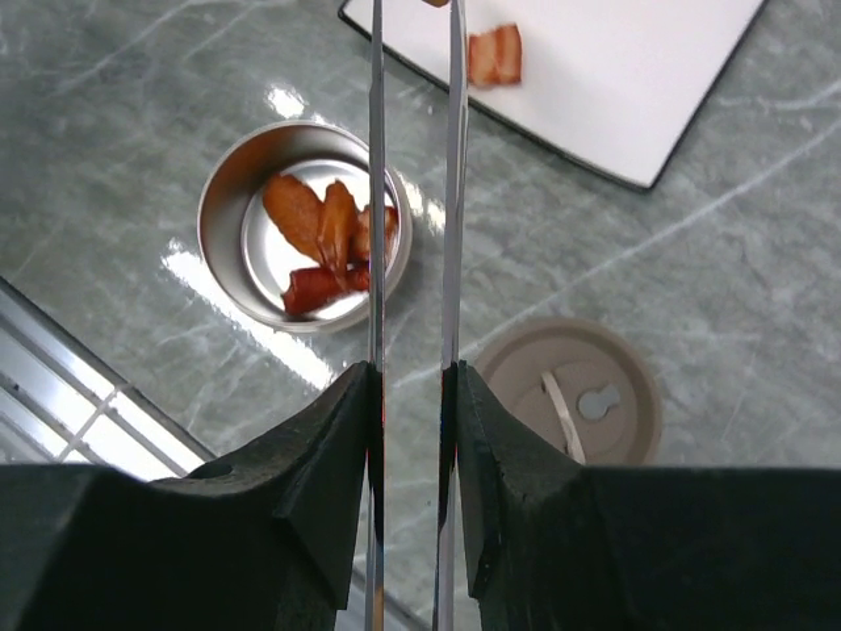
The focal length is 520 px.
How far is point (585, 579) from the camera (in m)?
0.03
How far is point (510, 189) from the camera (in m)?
0.32
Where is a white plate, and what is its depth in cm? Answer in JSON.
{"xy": [620, 72], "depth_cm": 30.6}
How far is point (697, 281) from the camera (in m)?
0.31
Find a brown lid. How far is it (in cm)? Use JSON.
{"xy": [606, 381], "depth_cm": 29.9}
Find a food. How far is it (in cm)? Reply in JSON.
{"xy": [494, 51], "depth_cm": 30.0}
